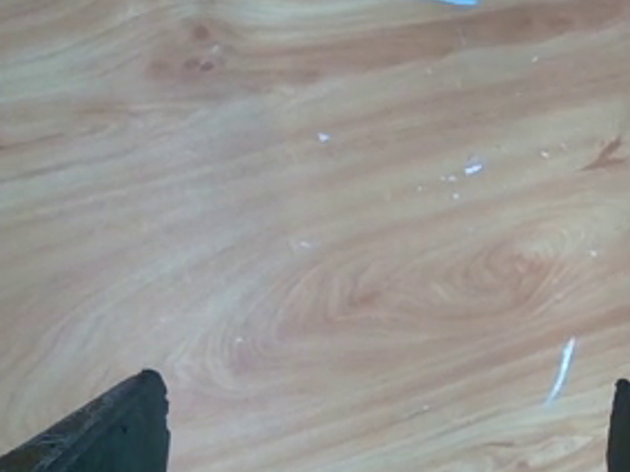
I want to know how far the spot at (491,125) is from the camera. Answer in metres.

0.393 m

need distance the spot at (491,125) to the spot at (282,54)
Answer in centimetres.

9.7 cm

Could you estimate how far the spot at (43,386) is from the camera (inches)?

12.7 in

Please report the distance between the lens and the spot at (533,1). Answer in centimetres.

39.5 cm

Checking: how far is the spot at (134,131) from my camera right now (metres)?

0.326 m

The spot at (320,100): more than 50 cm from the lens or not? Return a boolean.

false

